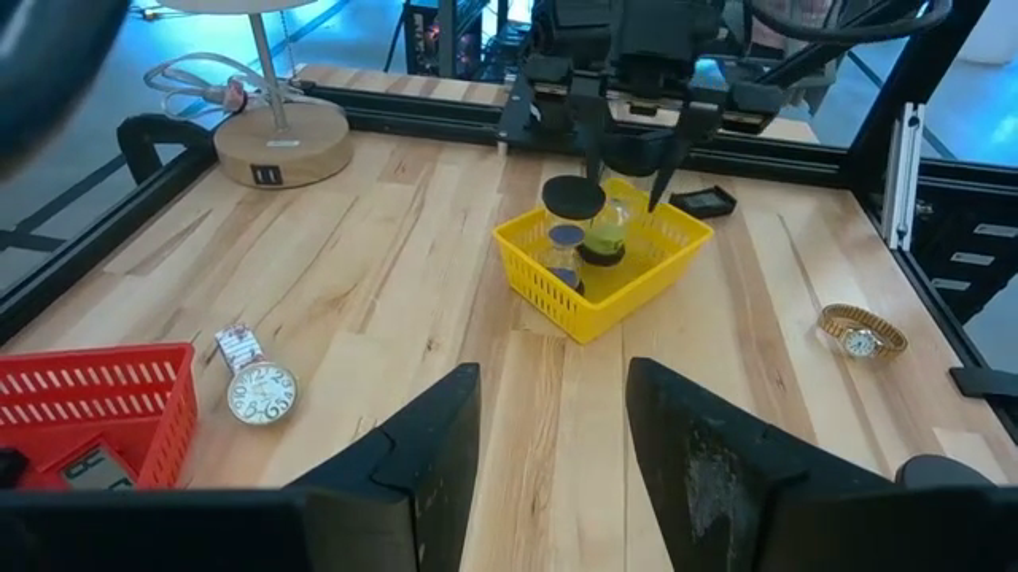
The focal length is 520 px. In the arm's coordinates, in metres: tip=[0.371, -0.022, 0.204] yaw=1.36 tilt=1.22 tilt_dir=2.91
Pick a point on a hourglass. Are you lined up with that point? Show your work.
Hourglass: at (610, 239)
Spot straight below the gripper: below the picture
Offset right in the picture ≈ 0.081 m
Offset up in the picture ≈ 0.294 m
Picture right, in the arm's axes = (cos(yaw), sin(yaw)) = (cos(1.36), sin(1.36)) = (0.209, 0.978)
Picture up, in the arm's axes = (-sin(yaw), cos(yaw)) = (-0.978, 0.209)
Move = offset right · picture right + offset up · picture up = 0.081 · (0.209, 0.978) + 0.294 · (-0.978, 0.209) = (-0.271, 0.141) m
Target = tip + move = (0.371, -0.022) + (-0.271, 0.141) = (0.100, 0.119) m
Length of the move = √((-0.271)² + 0.141²) = 0.305 m
Lined up (within 0.02 m)? 0.305 ≥ 0.02, so no
